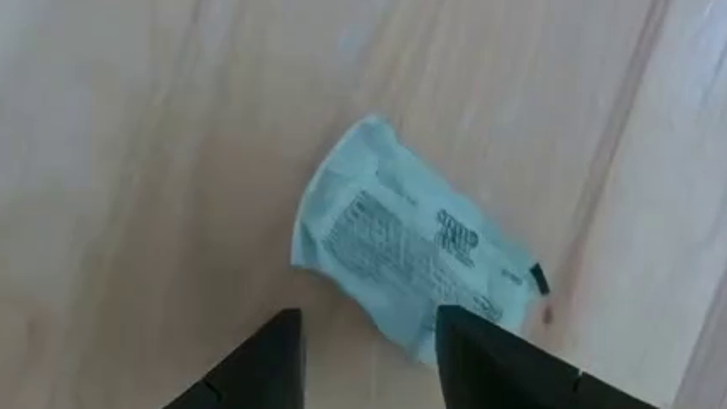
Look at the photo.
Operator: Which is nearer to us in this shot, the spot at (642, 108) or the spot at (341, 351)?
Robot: The spot at (341, 351)
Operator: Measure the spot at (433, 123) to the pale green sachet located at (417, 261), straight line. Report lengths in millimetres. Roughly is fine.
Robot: Roughly 29 mm
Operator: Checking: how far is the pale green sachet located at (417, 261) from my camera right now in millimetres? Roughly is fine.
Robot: Roughly 119 mm
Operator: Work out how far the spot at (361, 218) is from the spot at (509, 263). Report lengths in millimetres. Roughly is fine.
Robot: Roughly 37 mm
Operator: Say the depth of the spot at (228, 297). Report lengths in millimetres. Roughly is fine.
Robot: Roughly 106 mm
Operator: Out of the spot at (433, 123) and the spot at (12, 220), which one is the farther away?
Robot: The spot at (433, 123)
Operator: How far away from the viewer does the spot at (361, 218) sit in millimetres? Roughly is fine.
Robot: Roughly 112 mm
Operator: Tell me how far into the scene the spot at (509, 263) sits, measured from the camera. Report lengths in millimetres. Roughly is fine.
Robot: Roughly 125 mm
